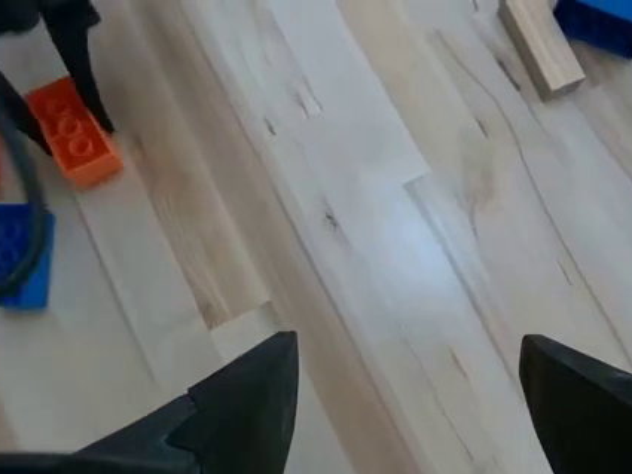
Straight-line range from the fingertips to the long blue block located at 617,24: 0.301m.
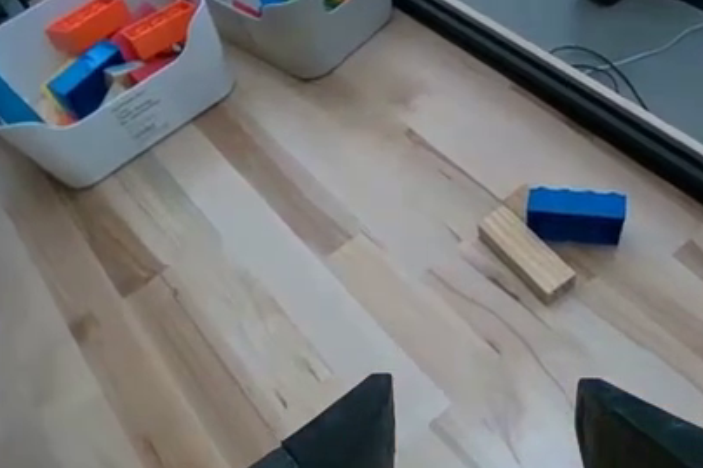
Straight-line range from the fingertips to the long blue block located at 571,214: 0.286m.
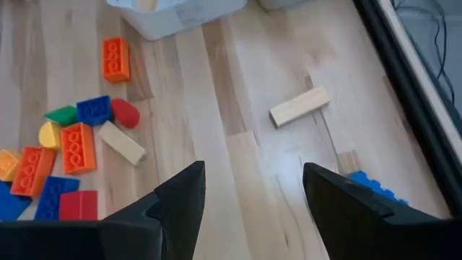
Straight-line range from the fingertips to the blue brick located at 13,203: 0.364m.
